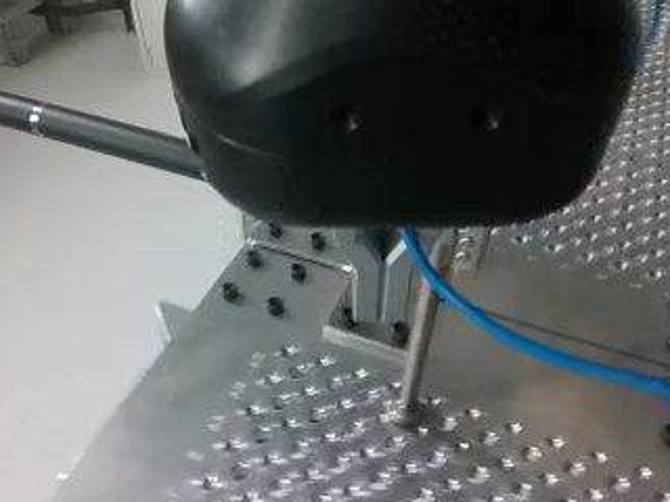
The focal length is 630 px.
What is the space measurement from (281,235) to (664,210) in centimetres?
26.0

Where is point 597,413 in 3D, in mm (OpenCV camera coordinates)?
(131, 81, 316)

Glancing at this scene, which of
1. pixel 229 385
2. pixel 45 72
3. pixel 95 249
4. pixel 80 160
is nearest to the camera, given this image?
pixel 229 385

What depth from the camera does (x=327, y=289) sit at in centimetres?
37.5

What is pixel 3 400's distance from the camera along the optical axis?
113.3 centimetres

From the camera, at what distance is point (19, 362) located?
119.0 centimetres

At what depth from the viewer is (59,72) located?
1.94 m

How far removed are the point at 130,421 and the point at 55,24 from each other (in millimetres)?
2157

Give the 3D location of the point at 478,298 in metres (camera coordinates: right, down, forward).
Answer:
(0.084, 0.028, 0.371)

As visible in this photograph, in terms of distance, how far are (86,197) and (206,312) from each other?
4.228ft

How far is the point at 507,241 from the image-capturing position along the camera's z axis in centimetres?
40.9

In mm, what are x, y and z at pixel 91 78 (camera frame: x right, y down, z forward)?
(-727, -514, 1916)

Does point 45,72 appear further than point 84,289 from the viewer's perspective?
Yes

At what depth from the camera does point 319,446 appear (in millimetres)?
299

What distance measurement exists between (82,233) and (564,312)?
1.29 meters

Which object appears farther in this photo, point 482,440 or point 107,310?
point 107,310

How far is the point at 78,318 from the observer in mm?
1266

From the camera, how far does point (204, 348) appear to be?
341 millimetres

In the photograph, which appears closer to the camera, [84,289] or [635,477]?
[635,477]

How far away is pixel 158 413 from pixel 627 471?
8.82 inches

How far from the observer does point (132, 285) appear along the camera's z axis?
4.359ft

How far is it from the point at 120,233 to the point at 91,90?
2.097ft

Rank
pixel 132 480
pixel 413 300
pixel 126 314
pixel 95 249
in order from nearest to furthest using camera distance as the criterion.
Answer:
1. pixel 132 480
2. pixel 413 300
3. pixel 126 314
4. pixel 95 249
